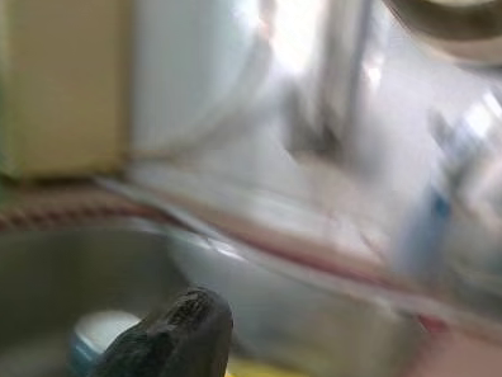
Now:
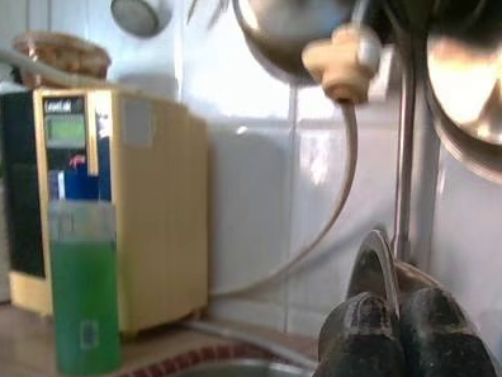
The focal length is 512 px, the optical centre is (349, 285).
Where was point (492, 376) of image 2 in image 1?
on the gripper
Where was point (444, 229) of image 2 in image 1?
[372, 103]
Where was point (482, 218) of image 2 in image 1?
[413, 96]
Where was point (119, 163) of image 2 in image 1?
out of view
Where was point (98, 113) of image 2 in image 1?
out of view
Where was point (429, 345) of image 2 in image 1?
on the gripper
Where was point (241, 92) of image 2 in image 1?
out of view
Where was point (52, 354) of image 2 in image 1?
out of view
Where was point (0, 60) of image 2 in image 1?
out of view
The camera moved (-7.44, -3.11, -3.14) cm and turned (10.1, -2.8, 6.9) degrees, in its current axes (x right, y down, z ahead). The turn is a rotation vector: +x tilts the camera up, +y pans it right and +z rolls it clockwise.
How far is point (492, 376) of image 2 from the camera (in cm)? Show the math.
Match in image 1: it moves with the camera, so can't triangulate
Estimated depth ≈ 6.4 cm
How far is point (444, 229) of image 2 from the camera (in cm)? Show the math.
Match in image 1: (372, 103)
Lens distortion: small
Corrected for the turn = (372, 103) rotated by (-10.1, 2.8, -6.9) degrees = (380, 196)
Shift in x = 380 − 444 = -64 px
Pixels from centre = 380 − 349 = 31 px
Depth = (focal length × move right − pixels from centre × move ahead) ÷ shift = (512 × (-7.44) − 31 × (-3.14)) ÷ (-64) = (-3809.28 − (-97.34)) ÷ (-64) = -3711.94 ÷ (-64) = 58.0 cm
